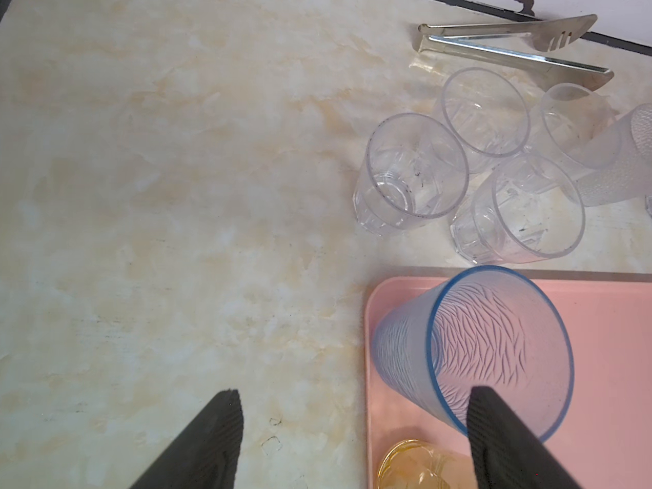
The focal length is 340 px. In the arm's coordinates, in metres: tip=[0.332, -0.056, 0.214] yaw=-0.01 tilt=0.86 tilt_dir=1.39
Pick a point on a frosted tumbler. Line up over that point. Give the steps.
Frosted tumbler: pixel (481, 330)
Going straight down, the gripper lands at: (301, 378)
Error right in the image ≈ 0.123 m
Error up in the image ≈ 0.030 m
Image right, in the arm's axes = (cos(yaw), sin(yaw)) = (cos(-0.01), sin(-0.01)) = (1.000, -0.010)
Image up, in the arm's axes = (-sin(yaw), cos(yaw)) = (0.010, 1.000)
Move = error right × image right + error up × image up = 0.123 × (1.000, -0.010) + 0.030 × (0.010, 1.000) = (0.123, 0.029) m
Target = tip + move = (0.332, -0.056) + (0.123, 0.029) = (0.455, -0.027) m
Distance to move = √(0.123² + 0.029²) = 0.126 m
Lined up before the move (within 0.02 m)? 0.126 ≥ 0.02, so no
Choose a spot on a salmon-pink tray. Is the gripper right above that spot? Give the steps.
Salmon-pink tray: pixel (649, 443)
Going straight down, the gripper lands at: (301, 378)
Error right in the image ≈ 0.329 m
Error up in the image ≈ -0.059 m
Image right, in the arm's axes = (cos(yaw), sin(yaw)) = (cos(-0.01), sin(-0.01)) = (1.000, -0.010)
Image up, in the arm's axes = (-sin(yaw), cos(yaw)) = (0.010, 1.000)
Move = error right × image right + error up × image up = 0.329 × (1.000, -0.010) + (-0.059) × (0.010, 1.000) = (0.328, -0.062) m
Target = tip + move = (0.332, -0.056) + (0.328, -0.062) = (0.660, -0.118) m
Distance to move = √(0.328² + (-0.062)²) = 0.334 m
Lined up (within 0.02 m)? 0.334 ≥ 0.02, so no
